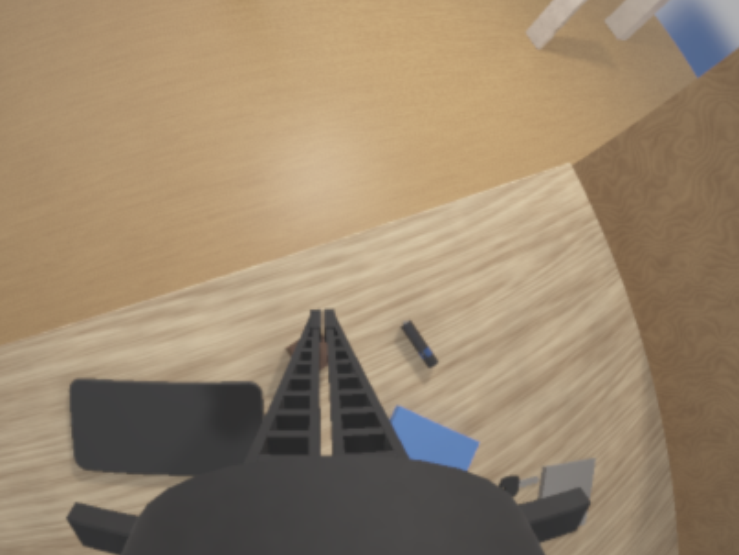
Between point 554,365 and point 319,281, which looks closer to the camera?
point 319,281

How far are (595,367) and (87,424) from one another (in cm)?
48.4

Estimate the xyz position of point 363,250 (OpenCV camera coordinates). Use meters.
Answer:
(-0.005, -0.023, 0.339)

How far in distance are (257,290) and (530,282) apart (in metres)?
0.265

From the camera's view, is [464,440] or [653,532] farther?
[653,532]

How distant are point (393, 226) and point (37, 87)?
1.380 m

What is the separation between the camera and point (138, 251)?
3.152 feet

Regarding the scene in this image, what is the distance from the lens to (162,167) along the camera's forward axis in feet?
3.362

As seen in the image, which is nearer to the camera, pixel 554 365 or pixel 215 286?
pixel 215 286

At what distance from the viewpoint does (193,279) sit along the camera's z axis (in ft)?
3.280

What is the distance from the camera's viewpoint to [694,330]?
0.458 meters

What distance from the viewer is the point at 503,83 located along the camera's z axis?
1.566m

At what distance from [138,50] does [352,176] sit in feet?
2.879

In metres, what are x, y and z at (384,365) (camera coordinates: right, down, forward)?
(0.012, 0.071, 0.324)

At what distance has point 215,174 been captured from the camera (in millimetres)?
1075

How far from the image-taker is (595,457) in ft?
1.245

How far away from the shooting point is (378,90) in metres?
1.328
